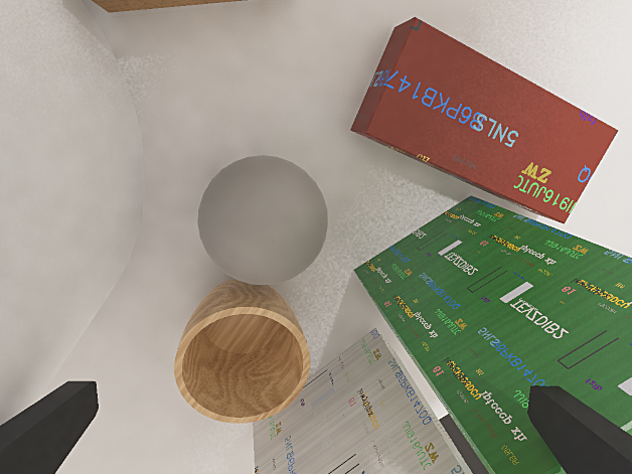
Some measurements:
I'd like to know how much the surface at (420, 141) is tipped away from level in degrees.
0 degrees

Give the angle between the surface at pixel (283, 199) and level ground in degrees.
36 degrees

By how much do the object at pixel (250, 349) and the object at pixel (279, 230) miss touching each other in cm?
0.6 centimetres

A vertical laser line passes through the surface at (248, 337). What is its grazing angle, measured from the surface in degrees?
90 degrees

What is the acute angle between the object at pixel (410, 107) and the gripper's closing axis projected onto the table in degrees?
23 degrees

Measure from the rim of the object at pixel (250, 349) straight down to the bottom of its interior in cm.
4.4 centimetres

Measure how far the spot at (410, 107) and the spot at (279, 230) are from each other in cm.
8.2 centimetres

